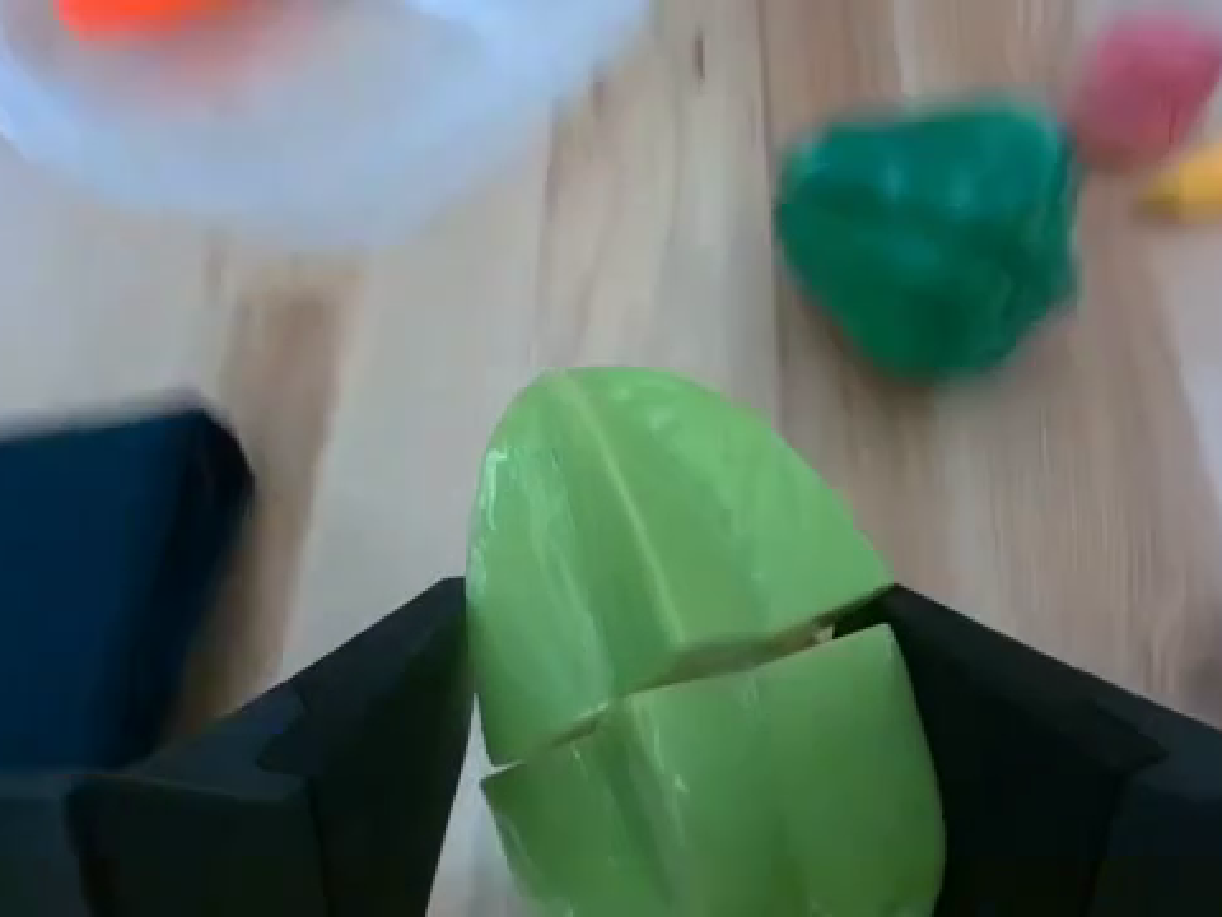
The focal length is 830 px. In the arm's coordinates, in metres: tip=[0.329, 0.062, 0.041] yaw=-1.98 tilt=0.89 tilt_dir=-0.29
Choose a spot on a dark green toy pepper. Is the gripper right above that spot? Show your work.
Dark green toy pepper: pixel (927, 199)
Spot straight below the gripper: (652, 612)
Error right in the image ≈ 0.051 m
Error up in the image ≈ 0.071 m
Image right, in the arm's axes = (cos(yaw), sin(yaw)) = (cos(-1.98), sin(-1.98)) = (-0.398, -0.917)
Image up, in the arm's axes = (-sin(yaw), cos(yaw)) = (0.917, -0.398)
Move = error right × image right + error up × image up = 0.051 × (-0.398, -0.917) + 0.071 × (0.917, -0.398) = (0.045, -0.075) m
Goal = tip + move = (0.329, 0.062) + (0.045, -0.075) = (0.374, -0.013) m
Length of the move = √(0.045² + (-0.075)²) = 0.087 m
Lined up (within 0.02 m)? 0.087 ≥ 0.02, so no
